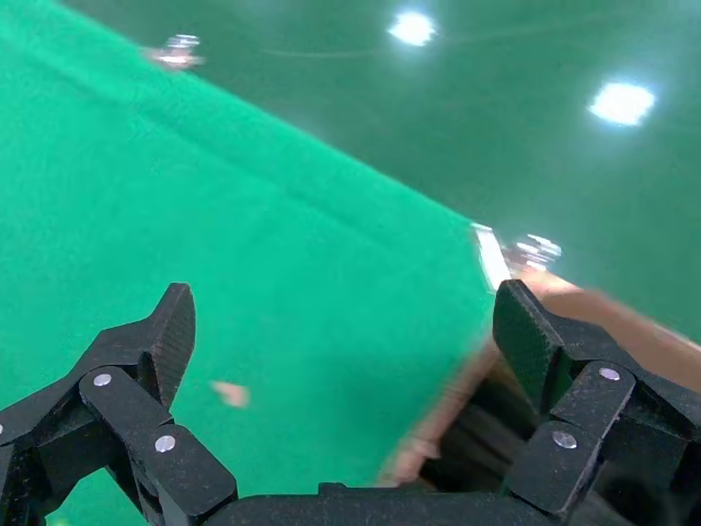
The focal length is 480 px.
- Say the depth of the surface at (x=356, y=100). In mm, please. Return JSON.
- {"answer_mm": 538}
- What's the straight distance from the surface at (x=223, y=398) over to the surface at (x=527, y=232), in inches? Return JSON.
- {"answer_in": 12.7}
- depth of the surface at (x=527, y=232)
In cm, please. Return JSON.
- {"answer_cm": 46.0}
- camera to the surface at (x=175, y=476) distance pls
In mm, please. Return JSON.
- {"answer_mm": 74}
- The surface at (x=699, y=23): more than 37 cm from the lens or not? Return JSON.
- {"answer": true}
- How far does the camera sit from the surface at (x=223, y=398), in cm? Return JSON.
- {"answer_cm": 43.4}
